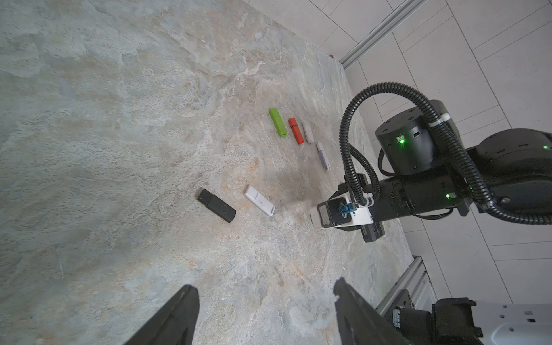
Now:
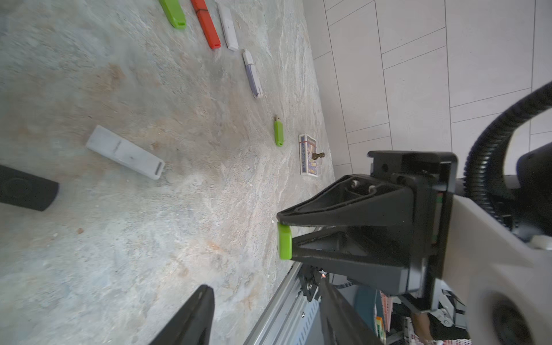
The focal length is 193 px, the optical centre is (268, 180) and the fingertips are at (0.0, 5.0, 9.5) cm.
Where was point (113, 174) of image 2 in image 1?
[252, 210]
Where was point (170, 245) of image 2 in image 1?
[274, 260]
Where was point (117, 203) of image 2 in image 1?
[252, 226]
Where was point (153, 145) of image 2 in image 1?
[269, 197]
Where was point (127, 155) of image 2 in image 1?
[259, 201]
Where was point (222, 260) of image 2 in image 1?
[305, 286]
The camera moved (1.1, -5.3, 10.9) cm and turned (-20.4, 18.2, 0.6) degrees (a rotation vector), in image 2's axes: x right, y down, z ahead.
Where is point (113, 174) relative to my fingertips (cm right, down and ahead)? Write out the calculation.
Match in image 1: (252, 210)
Lens distortion: small
With the camera's turn undone = (252, 210) rotated by (20.4, -18.2, -0.6) degrees = (185, 140)
Parallax in x = 185 - 113 = 72 px
Pixels from centre = 185 - 268 = -83 px
Depth = (focal length * move right - pixels from centre * move ahead) / parallax = (193 * 1.1 - (-83) * 10.9) / 72 = (212.3 - (-904.7)) / 72 = 1117 / 72 = 15.5 cm
Right of the camera = (x - centre x) * depth / focal length = (113 - 268) * 15.5 / 193 = -12.4 cm
Down from the camera = (y - centre y) * depth / focal length = (174 - 180) * 15.5 / 193 = -0.5 cm
From the fingertips = (right, down, depth) - fingertips = (-12.4, -0.5, 15.5) - (0.0, 5.0, 9.5) = (-12.4, -5.5, 6.0) cm
Would closing now pinch that exact spot? no
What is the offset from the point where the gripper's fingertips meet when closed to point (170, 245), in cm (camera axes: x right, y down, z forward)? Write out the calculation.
Match in image 1: (274, 260)
Lens distortion: small
With the camera's turn undone = (274, 260) rotated by (20.4, -18.2, -0.6) degrees = (213, 188)
Parallax in y = 188 - 245 = -57 px
Pixels from centre = 188 - 180 = 8 px
Depth = (focal length * move down - pixels from centre * move ahead) / parallax = (193 * (-5.3) - 8 * 10.9) / (-57) = (-1022.9 - 87.2) / (-57) = -1110.1 / (-57) = 19.5 cm
Right of the camera ≈ -9.9 cm
Down from the camera ≈ 6.1 cm
From the fingertips = (right, down, depth) - fingertips = (-9.9, 6.1, 19.5) - (0.0, 5.0, 9.5) = (-9.9, 1.1, 10.0) cm
Would closing now pinch that exact spot? no
